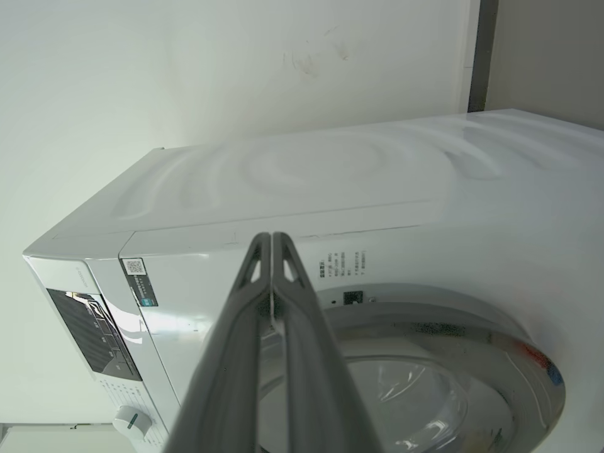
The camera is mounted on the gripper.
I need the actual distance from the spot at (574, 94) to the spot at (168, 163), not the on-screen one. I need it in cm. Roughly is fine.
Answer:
80 centimeters.
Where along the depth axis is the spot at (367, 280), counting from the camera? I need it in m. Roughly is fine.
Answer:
0.34 meters.
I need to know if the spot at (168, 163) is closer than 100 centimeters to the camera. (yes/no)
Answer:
Yes.
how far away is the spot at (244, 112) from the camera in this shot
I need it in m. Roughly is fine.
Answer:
0.80 meters.
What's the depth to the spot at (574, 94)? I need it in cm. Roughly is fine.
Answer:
61 centimeters.
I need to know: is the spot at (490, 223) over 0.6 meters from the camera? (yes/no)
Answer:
No.
